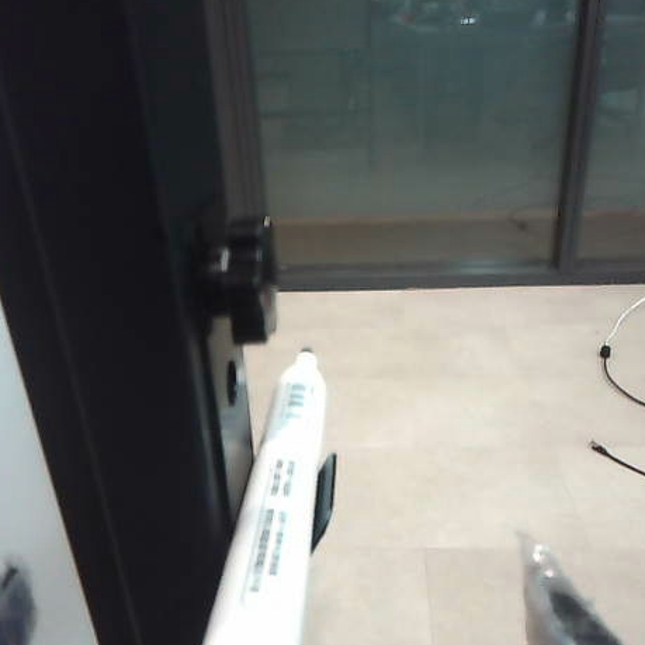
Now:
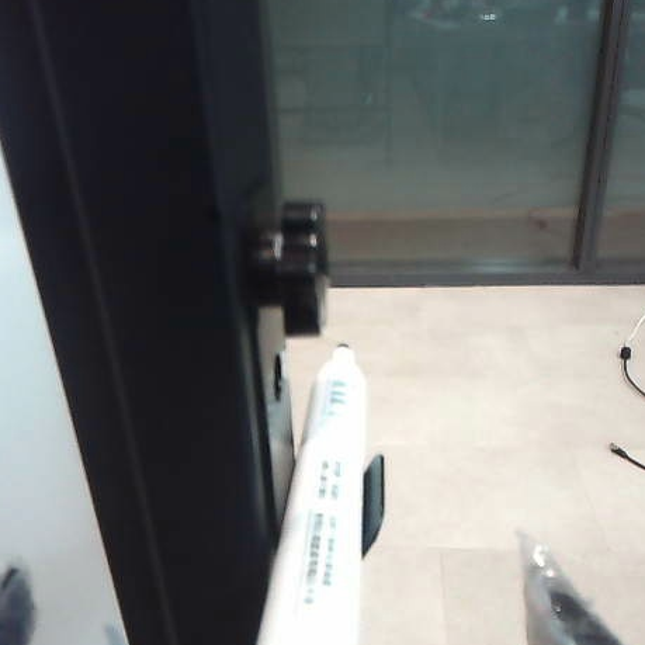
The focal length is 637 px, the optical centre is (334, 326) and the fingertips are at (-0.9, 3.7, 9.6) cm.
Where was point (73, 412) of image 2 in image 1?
[38, 420]
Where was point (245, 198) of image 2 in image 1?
[191, 219]
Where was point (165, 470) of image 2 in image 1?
[124, 470]
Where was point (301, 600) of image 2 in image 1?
[248, 589]
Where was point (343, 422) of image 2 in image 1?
[301, 423]
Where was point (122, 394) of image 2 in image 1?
[82, 401]
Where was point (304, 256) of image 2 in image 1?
[248, 269]
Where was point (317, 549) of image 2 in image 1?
[266, 542]
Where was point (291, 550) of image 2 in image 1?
[243, 542]
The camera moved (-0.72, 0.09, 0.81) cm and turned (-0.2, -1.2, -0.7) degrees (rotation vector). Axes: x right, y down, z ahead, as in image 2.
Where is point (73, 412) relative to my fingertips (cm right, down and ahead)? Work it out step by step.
Match in image 1: (38, 420)
Lens distortion: small
Corrected for the turn = (38, 420) rotated by (0.2, 1.2, 0.7) degrees = (53, 413)
Parallax in x = 53 − 73 = -20 px
Pixels from centre = 53 − 334 = -281 px
Depth = (focal length × move right − pixels from centre × move ahead) / parallax = (637 × (-0.72) − (-281) × 0.81) / (-20) = (-458.64 − (-227.61)) / (-20) = -231.03 / (-20) = 11.6 cm
Right of the camera = (x − centre x) × depth / focal length = (73 − 334) × 11.6 / 637 = -4.8 cm
Down from the camera = (y − centre y) × depth / focal length = (412 − 326) × 11.6 / 637 = 1.6 cm
Offset = (right, down, depth) − fingertips = (-4.8, 1.6, 11.6) − (-0.9, 3.7, 9.6) = (-3.9, -2.1, 2.0) cm
Is that point where the fingertips would close? no
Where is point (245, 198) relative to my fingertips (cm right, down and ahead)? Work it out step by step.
Match in image 1: (191, 219)
Lens distortion: small
Corrected for the turn = (191, 219) rotated by (0.2, 1.2, 0.7) degrees = (206, 216)
Parallax in x = 206 − 245 = -39 px
Pixels from centre = 206 − 334 = -128 px
Depth = (focal length × move right − pixels from centre × move ahead) / parallax = (637 × (-0.72) − (-128) × 0.81) / (-39) = (-458.64 − (-103.68)) / (-39) = -354.96 / (-39) = 9.1 cm
Right of the camera = (x − centre x) × depth / focal length = (245 − 334) × 9.1 / 637 = -1.3 cm
Down from the camera = (y − centre y) × depth / focal length = (198 − 326) × 9.1 / 637 = -1.8 cm
Offset = (right, down, depth) − fingertips = (-1.3, -1.8, 9.1) − (-0.9, 3.7, 9.6) = (-0.4, -5.5, -0.5) cm
Is that point where the fingertips would close? no
